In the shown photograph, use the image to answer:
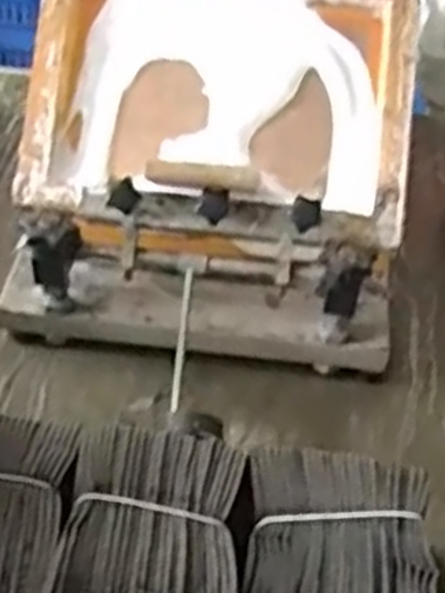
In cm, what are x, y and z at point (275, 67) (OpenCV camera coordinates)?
(5.0, -21.6, 90.7)

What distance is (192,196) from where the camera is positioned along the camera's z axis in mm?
846

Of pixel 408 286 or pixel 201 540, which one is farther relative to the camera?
pixel 408 286

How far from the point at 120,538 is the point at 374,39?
56.4cm

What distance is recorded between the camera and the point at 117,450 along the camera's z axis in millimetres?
588

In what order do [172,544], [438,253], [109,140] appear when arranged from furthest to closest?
[438,253]
[109,140]
[172,544]

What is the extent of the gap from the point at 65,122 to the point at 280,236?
0.799ft

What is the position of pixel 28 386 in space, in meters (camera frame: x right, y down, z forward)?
(-0.178, 0.083, 0.864)

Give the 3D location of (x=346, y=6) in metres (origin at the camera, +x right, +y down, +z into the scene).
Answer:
(0.117, -0.273, 0.906)

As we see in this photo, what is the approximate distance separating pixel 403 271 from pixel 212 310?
24.4 centimetres

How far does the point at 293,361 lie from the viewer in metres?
0.88

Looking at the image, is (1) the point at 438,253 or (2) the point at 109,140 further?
(1) the point at 438,253

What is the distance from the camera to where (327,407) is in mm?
864

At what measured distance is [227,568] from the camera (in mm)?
531

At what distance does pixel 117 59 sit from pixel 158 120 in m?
0.07

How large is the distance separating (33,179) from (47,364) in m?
0.17

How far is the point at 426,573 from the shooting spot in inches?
20.94

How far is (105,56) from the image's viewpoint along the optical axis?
0.92 meters

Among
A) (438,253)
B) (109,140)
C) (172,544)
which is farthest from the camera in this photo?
(438,253)

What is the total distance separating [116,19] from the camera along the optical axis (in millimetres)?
919

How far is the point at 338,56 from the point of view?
35.24 inches

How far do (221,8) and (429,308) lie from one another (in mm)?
359
